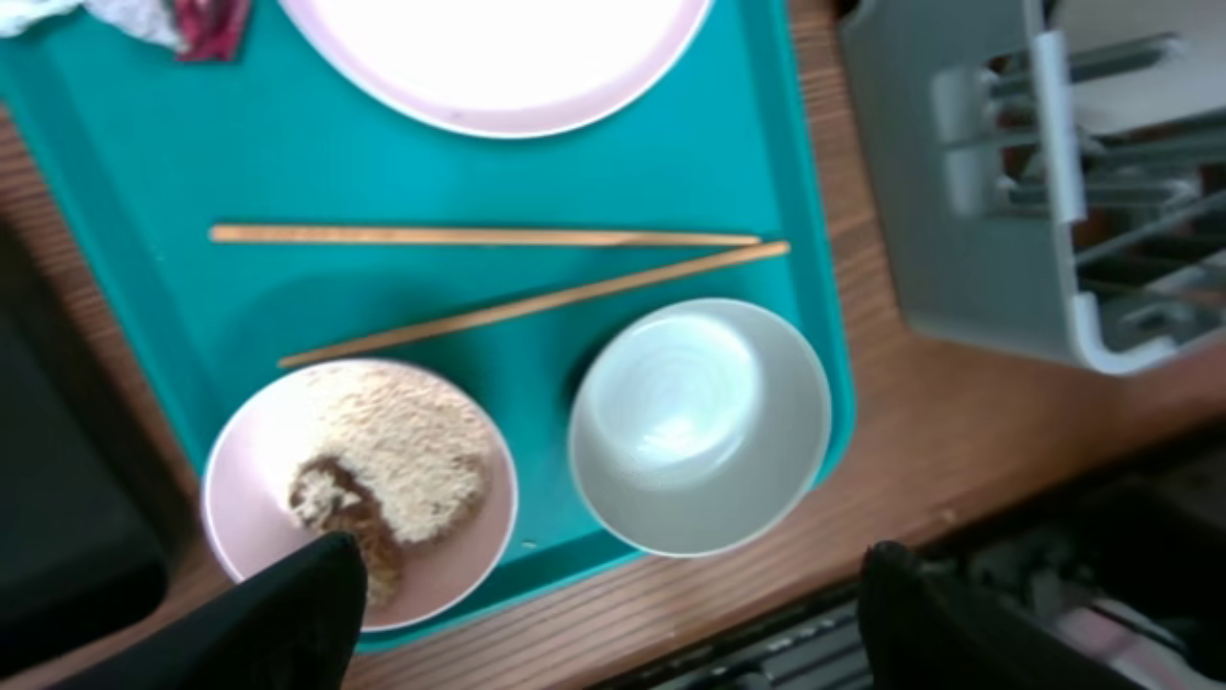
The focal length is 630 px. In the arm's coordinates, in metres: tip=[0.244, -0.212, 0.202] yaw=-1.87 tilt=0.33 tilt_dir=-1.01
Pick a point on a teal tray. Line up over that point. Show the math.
Teal tray: at (181, 146)
Spot straight below the gripper: (518, 329)
Error right in the picture ~ -0.134 m
Error up in the picture ~ 0.079 m
Picture right, in the arm's axes = (cos(yaw), sin(yaw)) = (cos(-1.87), sin(-1.87)) = (-0.295, -0.956)
Picture up, in the arm's axes = (-sin(yaw), cos(yaw)) = (0.956, -0.295)
Move = error right * picture right + error up * picture up = -0.134 * (-0.295, -0.956) + 0.079 * (0.956, -0.295) = (0.115, 0.105) m
Target = tip + move = (0.244, -0.212) + (0.115, 0.105) = (0.359, -0.107) m
Length of the move = sqrt(0.115**2 + 0.105**2) = 0.156 m
Lined up before moving (within 0.02 m)? 0.156 >= 0.02, so no
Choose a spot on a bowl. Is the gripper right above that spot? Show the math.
Bowl: at (700, 418)
Spot straight below the gripper: (518, 329)
Error right in the picture ~ 0.090 m
Error up in the picture ~ -0.048 m
Picture right, in the arm's axes = (cos(yaw), sin(yaw)) = (cos(-1.87), sin(-1.87)) = (-0.295, -0.956)
Picture up, in the arm's axes = (-sin(yaw), cos(yaw)) = (0.956, -0.295)
Move = error right * picture right + error up * picture up = 0.090 * (-0.295, -0.956) + (-0.048) * (0.956, -0.295) = (-0.072, -0.072) m
Target = tip + move = (0.244, -0.212) + (-0.072, -0.072) = (0.172, -0.284) m
Length of the move = sqrt((-0.072)**2 + (-0.072)**2) = 0.102 m
Lined up (within 0.02 m)? 0.102 >= 0.02, so no
